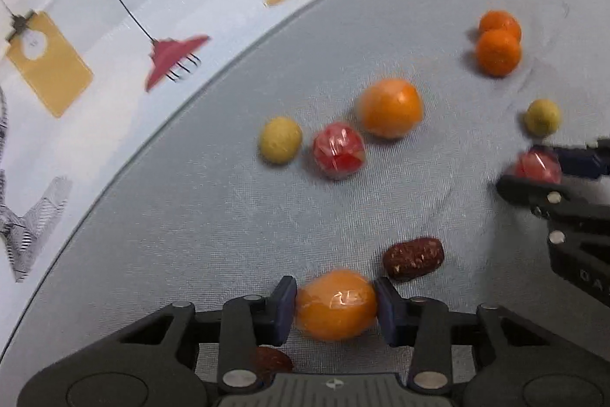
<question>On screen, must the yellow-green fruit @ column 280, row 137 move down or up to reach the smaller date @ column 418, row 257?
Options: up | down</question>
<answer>down</answer>
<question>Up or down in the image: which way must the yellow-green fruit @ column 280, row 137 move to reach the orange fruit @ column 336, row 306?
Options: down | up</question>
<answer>down</answer>
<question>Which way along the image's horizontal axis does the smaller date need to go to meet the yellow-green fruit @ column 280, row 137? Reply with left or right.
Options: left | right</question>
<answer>left</answer>
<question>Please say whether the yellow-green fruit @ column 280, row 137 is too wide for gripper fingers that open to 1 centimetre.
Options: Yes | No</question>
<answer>Yes</answer>
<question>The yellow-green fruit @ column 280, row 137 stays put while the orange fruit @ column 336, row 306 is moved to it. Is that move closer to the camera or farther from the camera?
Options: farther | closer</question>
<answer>farther</answer>
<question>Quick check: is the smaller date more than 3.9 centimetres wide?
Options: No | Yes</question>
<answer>No</answer>
